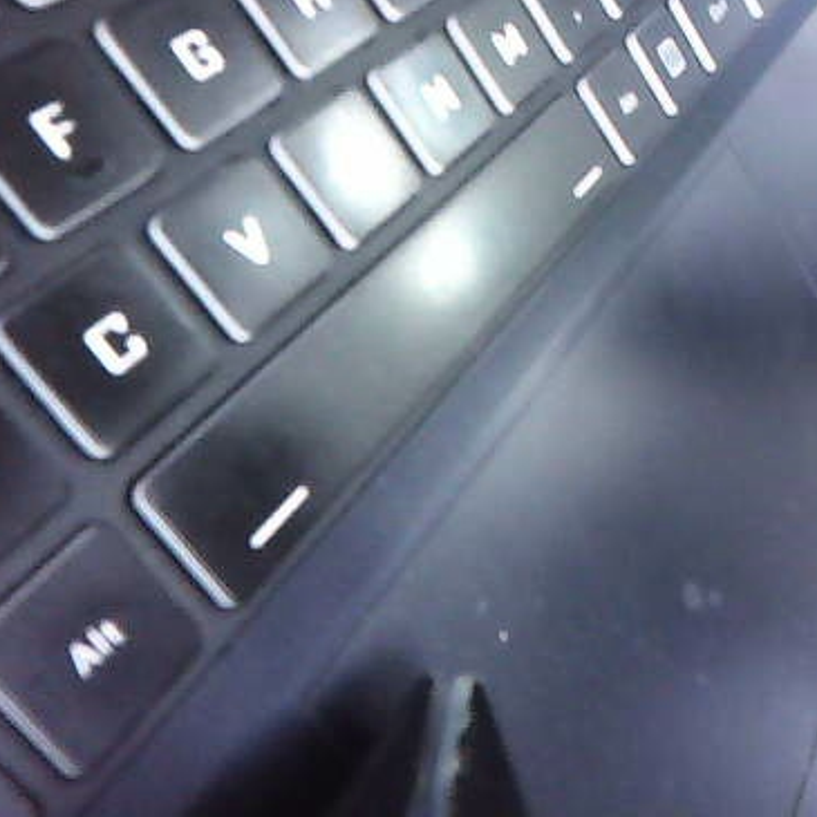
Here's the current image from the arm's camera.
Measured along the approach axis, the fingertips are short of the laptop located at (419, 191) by 0.05 meters.
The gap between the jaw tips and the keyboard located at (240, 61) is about 0.07 meters.
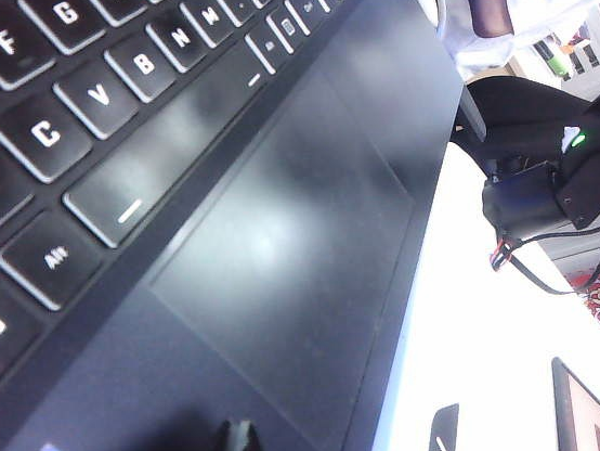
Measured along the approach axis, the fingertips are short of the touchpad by 0.04 meters.
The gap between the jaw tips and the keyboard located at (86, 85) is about 0.08 meters.
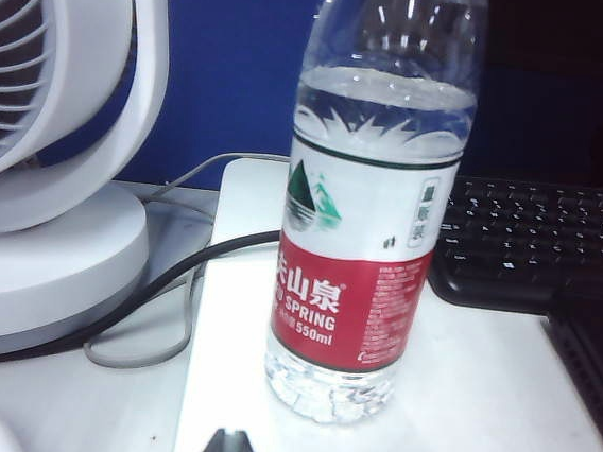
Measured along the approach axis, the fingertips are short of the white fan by 0.13 meters.
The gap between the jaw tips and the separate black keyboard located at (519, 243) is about 0.29 meters.
